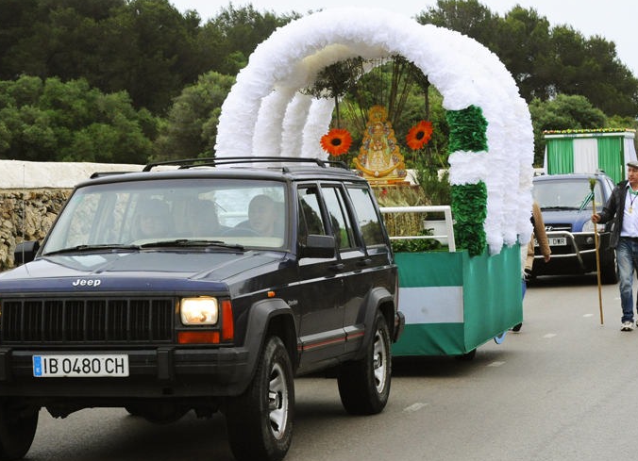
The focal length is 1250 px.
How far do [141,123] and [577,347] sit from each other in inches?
2406

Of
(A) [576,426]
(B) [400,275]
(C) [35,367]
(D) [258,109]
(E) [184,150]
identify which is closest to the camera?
(C) [35,367]

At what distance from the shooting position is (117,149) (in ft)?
233

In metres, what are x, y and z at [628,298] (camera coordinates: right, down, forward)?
(3.77, 0.83, 15.24)

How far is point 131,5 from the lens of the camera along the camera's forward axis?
261ft

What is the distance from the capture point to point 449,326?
11.8 meters

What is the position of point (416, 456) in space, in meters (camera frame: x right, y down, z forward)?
(0.63, 1.45, 7.97)

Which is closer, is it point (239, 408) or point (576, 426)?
point (239, 408)

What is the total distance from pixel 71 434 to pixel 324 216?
2.43m

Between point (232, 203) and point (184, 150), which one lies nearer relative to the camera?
point (232, 203)

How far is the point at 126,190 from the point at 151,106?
230ft

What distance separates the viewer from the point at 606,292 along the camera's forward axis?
21.1m

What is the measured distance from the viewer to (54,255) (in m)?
8.27

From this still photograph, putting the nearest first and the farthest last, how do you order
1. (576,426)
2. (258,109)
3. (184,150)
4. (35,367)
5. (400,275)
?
(35,367) → (576,426) → (400,275) → (258,109) → (184,150)

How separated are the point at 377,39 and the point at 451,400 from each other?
462 centimetres

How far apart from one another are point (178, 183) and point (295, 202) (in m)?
0.81

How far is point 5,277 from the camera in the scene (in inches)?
301

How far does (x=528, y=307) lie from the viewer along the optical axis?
18.7 m

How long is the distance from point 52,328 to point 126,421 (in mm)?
2524

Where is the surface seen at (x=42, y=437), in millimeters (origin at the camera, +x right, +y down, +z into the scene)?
(-1977, 1486, 8876)

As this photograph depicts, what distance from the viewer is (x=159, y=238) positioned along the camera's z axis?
8195 mm

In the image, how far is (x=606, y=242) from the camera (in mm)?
22080

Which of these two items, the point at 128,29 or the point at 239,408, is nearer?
the point at 239,408
